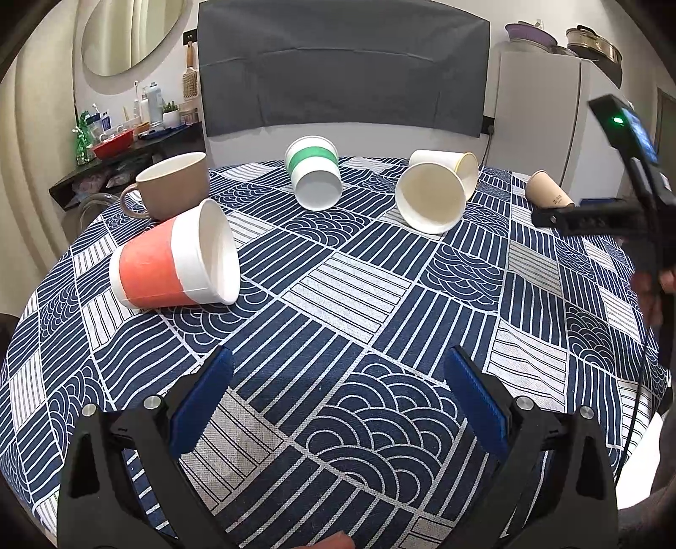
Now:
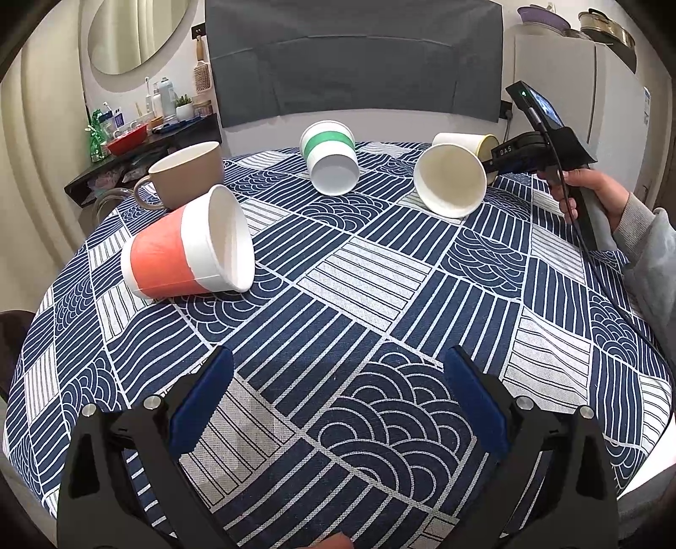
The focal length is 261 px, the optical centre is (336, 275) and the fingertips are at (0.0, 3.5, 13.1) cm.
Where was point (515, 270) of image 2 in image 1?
[493, 284]
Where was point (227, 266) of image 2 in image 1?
[214, 279]
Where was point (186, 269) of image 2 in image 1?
[175, 281]
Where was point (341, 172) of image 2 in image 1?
[325, 188]
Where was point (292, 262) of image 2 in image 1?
[276, 276]
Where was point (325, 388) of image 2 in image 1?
[311, 397]
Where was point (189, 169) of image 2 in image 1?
[176, 179]
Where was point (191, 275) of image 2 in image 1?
[179, 287]
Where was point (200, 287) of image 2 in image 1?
[188, 298]
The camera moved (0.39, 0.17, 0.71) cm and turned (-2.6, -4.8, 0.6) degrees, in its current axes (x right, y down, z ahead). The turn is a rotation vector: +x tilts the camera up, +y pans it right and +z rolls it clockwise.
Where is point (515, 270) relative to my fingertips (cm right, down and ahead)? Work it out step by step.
In image 1: (493, 284)
Lens distortion: too large to triangulate
Depth by eye ≈ 18.4 cm
Right of the camera ≈ 15.2 cm
Down from the camera ≈ -0.4 cm
Offset = (right, down, depth) - fingertips = (15.2, -0.4, 18.4) - (0.0, 3.5, 13.1) = (15.2, -3.9, 5.3) cm
Between the fingers? no
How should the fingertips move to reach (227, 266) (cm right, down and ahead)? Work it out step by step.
In image 1: (214, 279)
Lens distortion: too large to triangulate
Depth by eye ≈ 16.2 cm
Right of the camera ≈ -7.2 cm
Down from the camera ≈ -0.6 cm
Offset = (right, down, depth) - fingertips = (-7.2, -0.6, 16.2) - (0.0, 3.5, 13.1) = (-7.2, -4.1, 3.1) cm
Between the fingers? no
